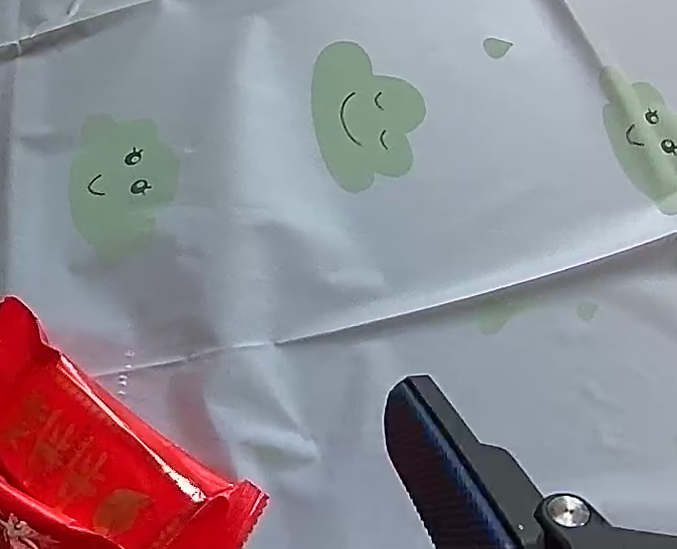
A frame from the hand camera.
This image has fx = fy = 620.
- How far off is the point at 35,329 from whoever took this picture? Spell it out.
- Nineteen centimetres
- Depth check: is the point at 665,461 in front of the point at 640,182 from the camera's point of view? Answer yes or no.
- Yes
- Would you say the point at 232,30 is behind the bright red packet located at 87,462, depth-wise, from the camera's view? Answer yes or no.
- Yes
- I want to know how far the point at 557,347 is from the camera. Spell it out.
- Twenty centimetres
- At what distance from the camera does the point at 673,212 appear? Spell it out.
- Twenty-one centimetres
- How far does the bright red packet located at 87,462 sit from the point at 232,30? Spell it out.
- Eighteen centimetres
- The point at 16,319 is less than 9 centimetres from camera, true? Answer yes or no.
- No
